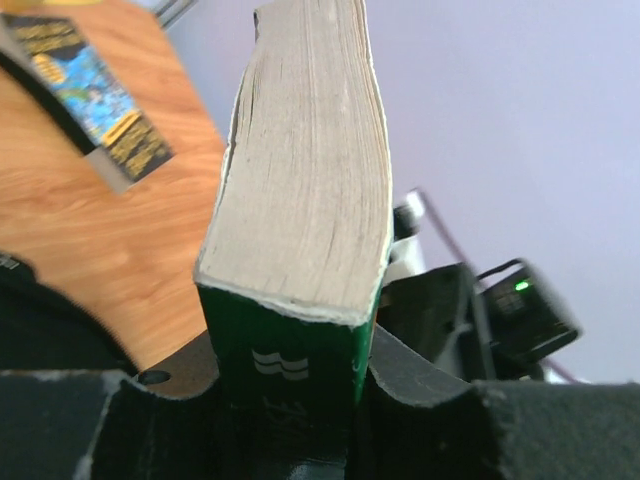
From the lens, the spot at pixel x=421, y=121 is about 71.0 centimeters away.
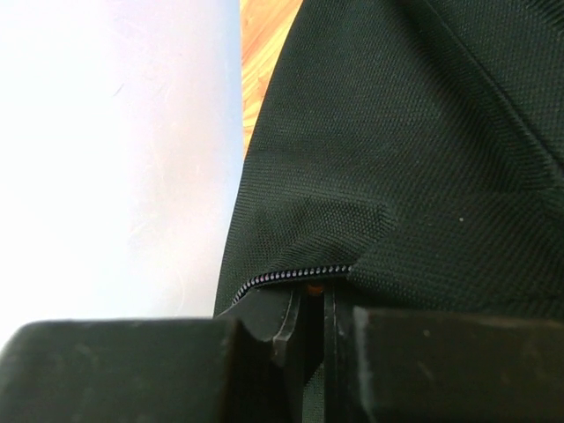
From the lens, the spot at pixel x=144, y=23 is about 62.7 centimeters away.
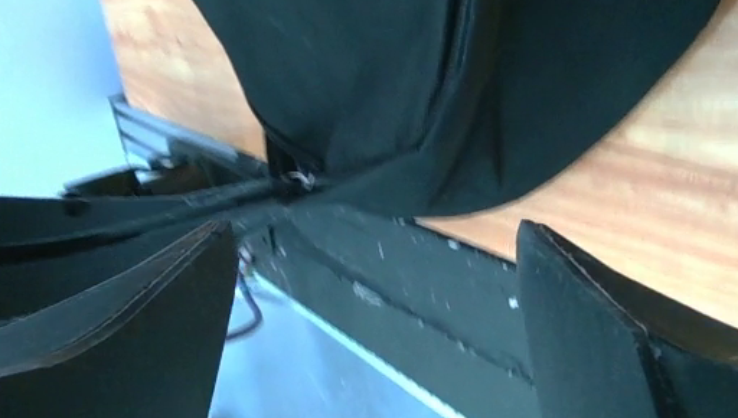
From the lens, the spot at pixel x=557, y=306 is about 10.8 centimeters away.
